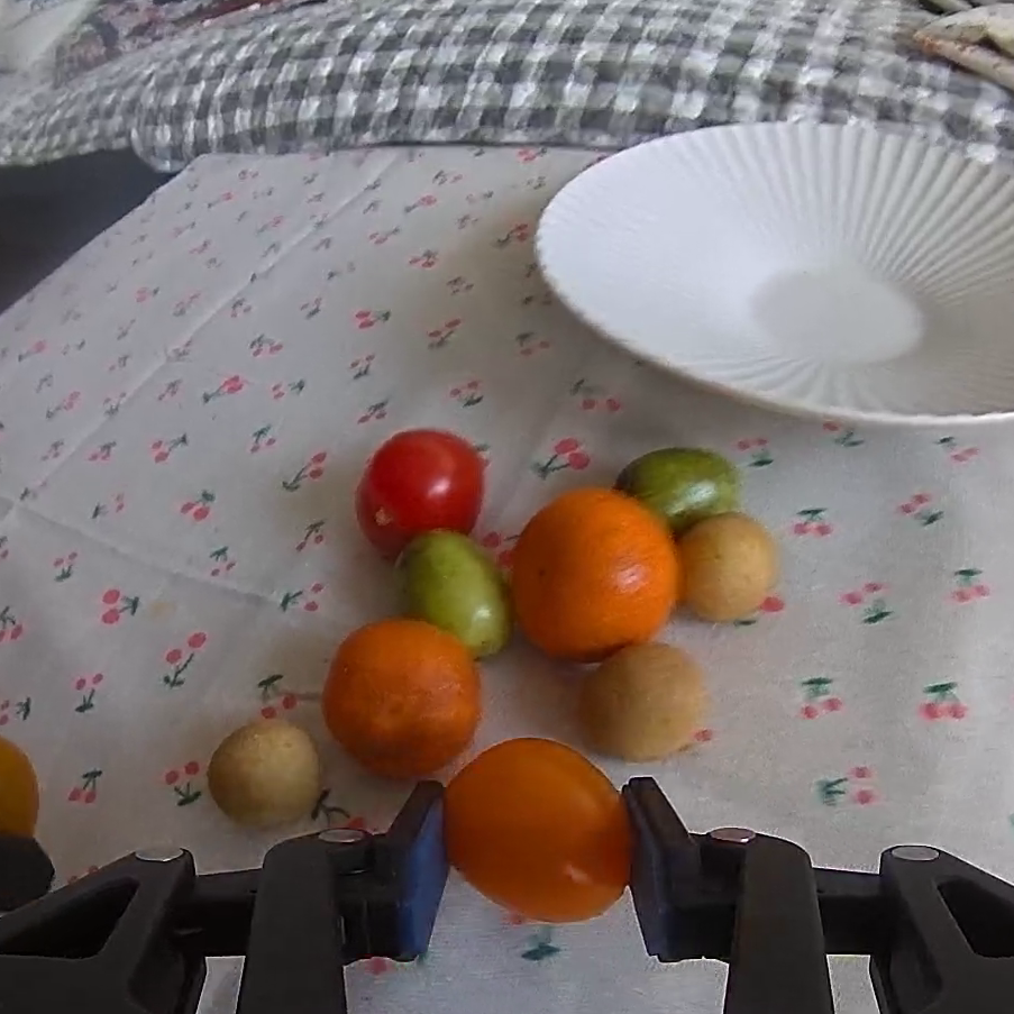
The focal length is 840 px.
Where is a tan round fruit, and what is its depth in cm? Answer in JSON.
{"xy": [728, 566], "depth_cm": 20.2}
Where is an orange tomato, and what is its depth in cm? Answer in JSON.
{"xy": [540, 828], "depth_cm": 12.6}
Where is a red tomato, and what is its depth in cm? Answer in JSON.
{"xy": [419, 491], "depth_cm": 22.1}
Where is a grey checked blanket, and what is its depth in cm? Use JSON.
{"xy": [422, 81], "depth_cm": 43.5}
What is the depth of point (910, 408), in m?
0.219
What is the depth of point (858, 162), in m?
0.312
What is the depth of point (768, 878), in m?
0.085
